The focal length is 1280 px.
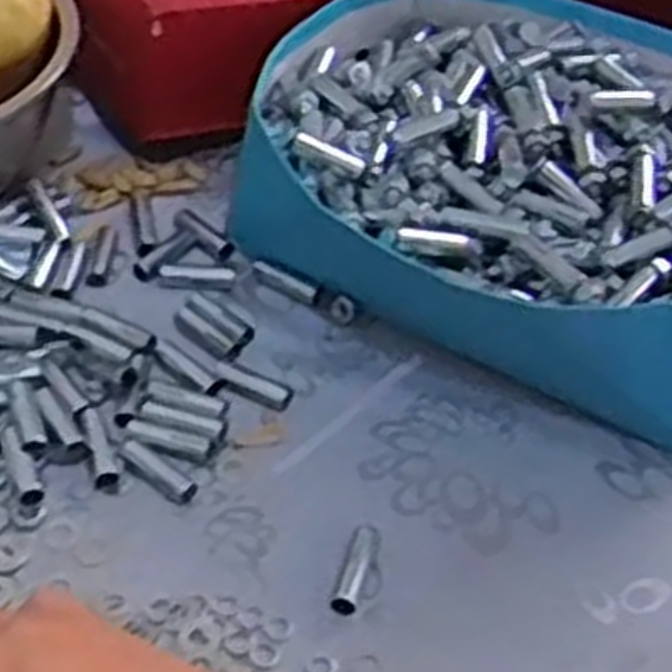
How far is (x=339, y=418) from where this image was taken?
605 mm

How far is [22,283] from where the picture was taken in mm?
661

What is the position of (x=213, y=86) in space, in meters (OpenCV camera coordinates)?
(-0.068, -0.138, 0.707)

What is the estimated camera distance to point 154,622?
526 mm

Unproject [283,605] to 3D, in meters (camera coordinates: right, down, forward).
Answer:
(-0.021, 0.109, 0.532)

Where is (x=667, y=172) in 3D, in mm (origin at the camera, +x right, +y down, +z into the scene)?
(165, -81, 628)

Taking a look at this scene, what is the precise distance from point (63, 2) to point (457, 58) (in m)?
0.222

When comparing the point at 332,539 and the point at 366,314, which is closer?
the point at 332,539

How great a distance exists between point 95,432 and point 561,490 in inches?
8.37

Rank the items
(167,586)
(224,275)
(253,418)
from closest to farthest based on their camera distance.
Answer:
(167,586) < (253,418) < (224,275)

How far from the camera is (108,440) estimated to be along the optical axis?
585 millimetres

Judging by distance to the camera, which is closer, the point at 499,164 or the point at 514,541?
the point at 514,541

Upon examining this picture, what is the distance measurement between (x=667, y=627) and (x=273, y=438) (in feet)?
0.631

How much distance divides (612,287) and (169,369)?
0.699 feet

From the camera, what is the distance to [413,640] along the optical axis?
0.524 m

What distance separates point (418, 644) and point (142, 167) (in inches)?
13.53

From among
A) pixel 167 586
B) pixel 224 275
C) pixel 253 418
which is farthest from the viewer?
pixel 224 275

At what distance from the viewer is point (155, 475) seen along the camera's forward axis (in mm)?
576

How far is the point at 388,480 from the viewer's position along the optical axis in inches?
23.07

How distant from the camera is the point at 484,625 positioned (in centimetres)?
53.0

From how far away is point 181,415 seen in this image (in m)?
0.598

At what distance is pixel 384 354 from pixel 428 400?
0.122 feet
